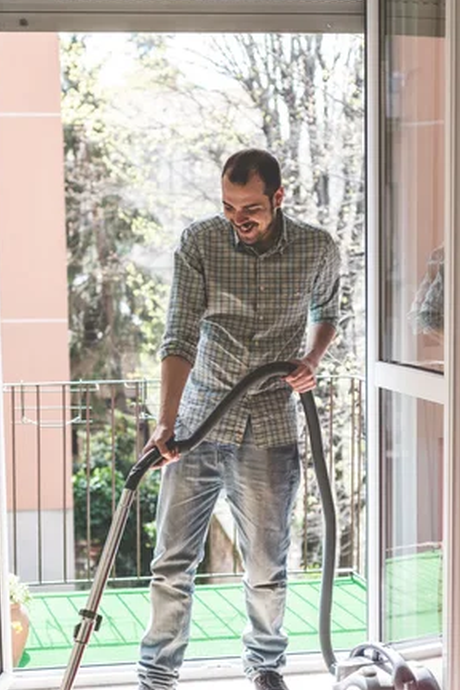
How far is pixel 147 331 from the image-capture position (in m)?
8.95

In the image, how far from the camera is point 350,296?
7688mm

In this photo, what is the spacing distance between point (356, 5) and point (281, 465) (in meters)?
1.49

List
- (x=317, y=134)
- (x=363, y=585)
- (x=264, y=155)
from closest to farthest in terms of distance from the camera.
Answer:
(x=264, y=155) → (x=363, y=585) → (x=317, y=134)

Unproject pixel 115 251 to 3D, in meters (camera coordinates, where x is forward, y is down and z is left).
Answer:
(8.91, -0.75, 0.91)

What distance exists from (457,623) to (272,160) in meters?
1.36

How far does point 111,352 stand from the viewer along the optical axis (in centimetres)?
897

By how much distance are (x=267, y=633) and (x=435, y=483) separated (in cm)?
67

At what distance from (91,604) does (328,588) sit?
816 millimetres

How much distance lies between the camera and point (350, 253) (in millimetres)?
7756

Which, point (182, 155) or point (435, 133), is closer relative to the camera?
point (435, 133)

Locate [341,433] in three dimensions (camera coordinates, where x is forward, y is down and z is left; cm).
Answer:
(784, 63, -78)

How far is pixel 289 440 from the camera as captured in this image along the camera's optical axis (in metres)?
3.14

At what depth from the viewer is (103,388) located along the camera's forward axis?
29.5 ft

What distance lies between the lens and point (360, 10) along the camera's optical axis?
3528 mm

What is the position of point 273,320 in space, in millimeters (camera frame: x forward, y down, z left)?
(3087, -69, -122)

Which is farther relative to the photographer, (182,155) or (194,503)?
(182,155)

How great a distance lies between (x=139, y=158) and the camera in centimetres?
874

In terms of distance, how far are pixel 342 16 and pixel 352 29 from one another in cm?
5

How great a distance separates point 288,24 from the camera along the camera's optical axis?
351 cm

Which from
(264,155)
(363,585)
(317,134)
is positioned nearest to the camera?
(264,155)

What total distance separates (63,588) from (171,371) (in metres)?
6.05

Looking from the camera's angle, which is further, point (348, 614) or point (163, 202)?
point (163, 202)
